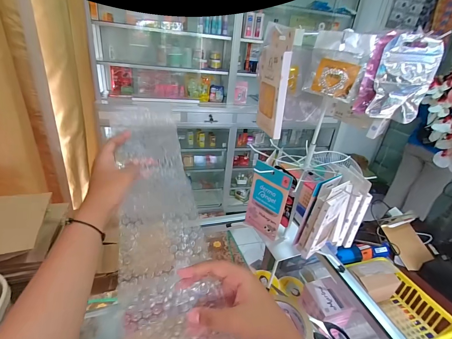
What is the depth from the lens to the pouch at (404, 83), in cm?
29.2
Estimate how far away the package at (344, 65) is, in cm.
28.4
